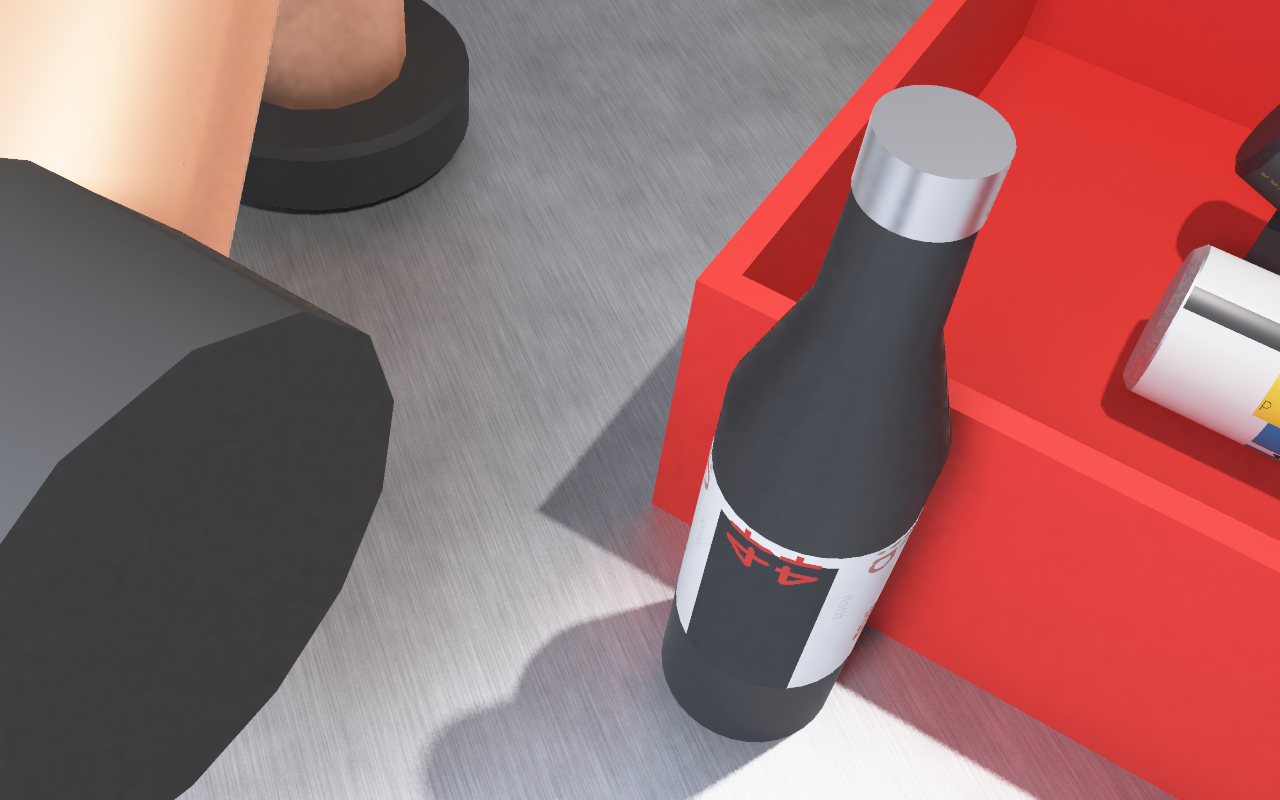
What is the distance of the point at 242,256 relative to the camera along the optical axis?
52.5 cm

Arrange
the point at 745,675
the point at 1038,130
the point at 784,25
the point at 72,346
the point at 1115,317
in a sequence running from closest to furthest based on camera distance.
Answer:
the point at 72,346
the point at 745,675
the point at 1115,317
the point at 1038,130
the point at 784,25

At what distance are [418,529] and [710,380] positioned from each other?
12.5 centimetres

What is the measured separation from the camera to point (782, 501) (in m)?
0.310

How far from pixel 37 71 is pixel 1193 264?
421 mm

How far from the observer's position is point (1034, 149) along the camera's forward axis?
62.5 centimetres

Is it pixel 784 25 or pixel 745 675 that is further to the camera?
pixel 784 25

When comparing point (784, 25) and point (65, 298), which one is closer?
point (65, 298)

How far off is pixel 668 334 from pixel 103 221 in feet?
1.116

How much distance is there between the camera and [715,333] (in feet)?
1.266

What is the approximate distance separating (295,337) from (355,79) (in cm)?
36.9

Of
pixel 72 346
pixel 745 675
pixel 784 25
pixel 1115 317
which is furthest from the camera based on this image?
pixel 784 25

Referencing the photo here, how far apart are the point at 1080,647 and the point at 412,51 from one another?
0.385 metres

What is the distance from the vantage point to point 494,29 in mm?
646

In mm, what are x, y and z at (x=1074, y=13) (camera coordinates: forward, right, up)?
(666, 234, 208)

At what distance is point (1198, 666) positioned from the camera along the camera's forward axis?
368 mm

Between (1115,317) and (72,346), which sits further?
(1115,317)

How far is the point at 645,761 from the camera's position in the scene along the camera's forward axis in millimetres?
403

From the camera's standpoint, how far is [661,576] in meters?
0.447

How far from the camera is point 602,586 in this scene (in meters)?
0.442

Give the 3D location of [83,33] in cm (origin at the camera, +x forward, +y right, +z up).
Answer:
(22.3, -10.0, 6.6)

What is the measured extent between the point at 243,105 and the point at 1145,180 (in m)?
0.495

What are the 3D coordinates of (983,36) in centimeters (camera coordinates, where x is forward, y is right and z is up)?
(57.0, 15.8, 16.7)
